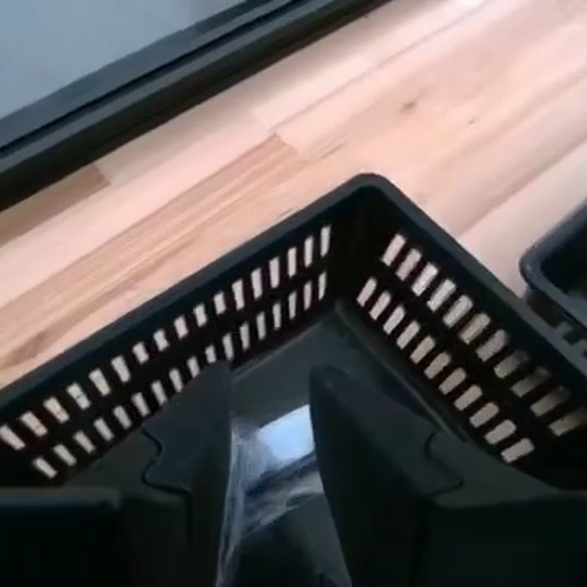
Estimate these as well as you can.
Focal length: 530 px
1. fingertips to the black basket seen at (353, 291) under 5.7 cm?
Nope
